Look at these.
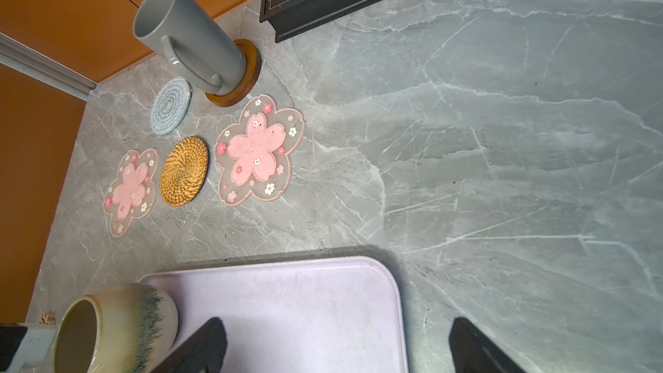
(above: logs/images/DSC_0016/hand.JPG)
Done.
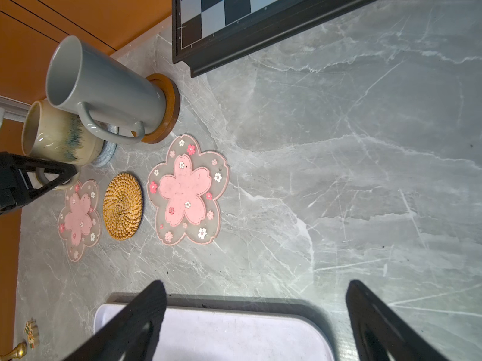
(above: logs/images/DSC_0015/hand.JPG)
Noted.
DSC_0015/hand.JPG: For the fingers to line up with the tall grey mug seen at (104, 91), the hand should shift 0.18 m to the left.
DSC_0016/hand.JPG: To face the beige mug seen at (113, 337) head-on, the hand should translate 0.22 m to the left and 0.14 m down.
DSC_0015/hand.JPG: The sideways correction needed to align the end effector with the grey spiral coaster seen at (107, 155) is 0.28 m to the left.
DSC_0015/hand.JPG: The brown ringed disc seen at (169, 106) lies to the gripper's left.
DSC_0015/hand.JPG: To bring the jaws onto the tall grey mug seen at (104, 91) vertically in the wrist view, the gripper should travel 0.06 m up.
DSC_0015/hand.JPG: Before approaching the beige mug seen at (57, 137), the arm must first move 0.30 m to the left and 0.00 m up.
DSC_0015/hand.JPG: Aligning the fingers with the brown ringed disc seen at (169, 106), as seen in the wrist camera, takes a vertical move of 0.04 m up.
